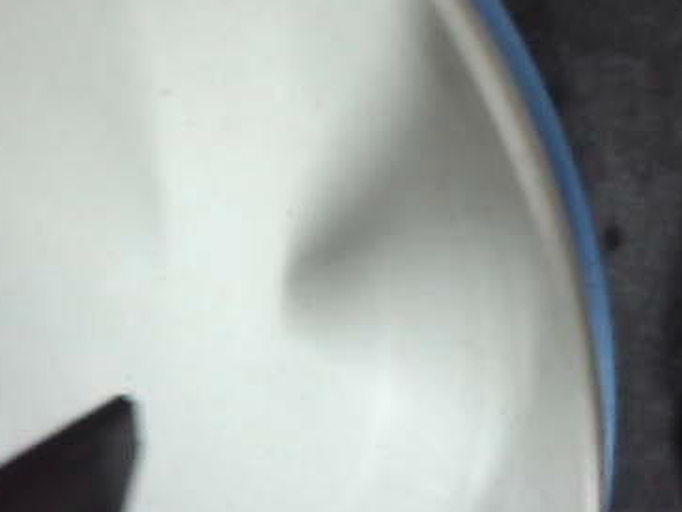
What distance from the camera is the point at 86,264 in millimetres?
179

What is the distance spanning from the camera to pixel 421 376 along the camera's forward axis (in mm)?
138

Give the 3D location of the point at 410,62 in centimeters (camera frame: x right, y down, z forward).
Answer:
(1.0, -2.7, 11.7)

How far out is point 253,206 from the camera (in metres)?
0.148

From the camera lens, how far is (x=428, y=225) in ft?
0.418

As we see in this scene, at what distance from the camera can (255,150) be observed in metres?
0.143

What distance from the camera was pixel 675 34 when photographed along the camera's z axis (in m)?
0.112

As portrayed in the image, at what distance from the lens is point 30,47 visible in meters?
0.164

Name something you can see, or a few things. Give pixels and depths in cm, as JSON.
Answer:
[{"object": "white plate", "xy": [73, 146], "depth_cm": 16.9}]

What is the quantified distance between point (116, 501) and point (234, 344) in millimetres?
46

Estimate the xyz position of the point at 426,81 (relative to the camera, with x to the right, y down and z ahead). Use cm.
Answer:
(1.2, -2.5, 11.7)

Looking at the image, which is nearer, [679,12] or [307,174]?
[679,12]

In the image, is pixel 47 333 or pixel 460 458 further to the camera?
pixel 47 333

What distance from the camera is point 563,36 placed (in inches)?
4.71

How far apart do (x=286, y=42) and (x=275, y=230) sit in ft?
0.109

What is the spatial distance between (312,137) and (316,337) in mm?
36

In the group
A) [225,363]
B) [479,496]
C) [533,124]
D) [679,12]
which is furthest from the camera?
[225,363]

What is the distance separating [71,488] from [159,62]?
0.248 feet
